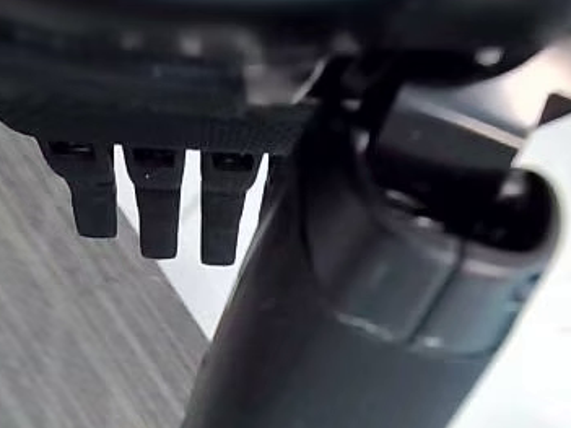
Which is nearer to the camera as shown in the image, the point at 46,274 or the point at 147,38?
the point at 147,38

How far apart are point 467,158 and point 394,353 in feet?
0.081

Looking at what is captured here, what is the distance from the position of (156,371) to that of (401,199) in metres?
0.719

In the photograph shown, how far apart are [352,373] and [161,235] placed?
4.01 inches

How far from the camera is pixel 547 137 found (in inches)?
15.44

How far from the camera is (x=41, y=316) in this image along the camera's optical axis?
66.0cm

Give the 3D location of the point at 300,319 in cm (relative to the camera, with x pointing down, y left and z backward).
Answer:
(1.4, -0.2, -6.3)

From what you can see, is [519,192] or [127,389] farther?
[127,389]

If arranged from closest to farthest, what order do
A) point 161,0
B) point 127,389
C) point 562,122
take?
point 161,0 < point 562,122 < point 127,389

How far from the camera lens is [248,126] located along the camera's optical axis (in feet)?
0.267

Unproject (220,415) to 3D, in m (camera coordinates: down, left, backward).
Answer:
(0.032, 0.010, -0.074)

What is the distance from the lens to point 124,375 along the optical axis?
2.228 ft

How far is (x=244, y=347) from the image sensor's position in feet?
0.229

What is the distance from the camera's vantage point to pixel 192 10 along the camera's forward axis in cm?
4.9

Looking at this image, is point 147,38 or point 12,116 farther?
point 12,116

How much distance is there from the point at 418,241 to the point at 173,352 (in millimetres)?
739

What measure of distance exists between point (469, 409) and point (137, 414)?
432 mm

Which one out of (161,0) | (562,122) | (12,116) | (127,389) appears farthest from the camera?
(127,389)

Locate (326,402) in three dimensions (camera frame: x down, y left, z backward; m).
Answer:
(0.026, -0.006, -0.066)

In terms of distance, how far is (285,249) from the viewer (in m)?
0.064

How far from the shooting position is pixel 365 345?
6.2 cm

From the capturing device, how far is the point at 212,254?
0.521 feet

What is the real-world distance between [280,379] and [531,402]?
1.652 ft
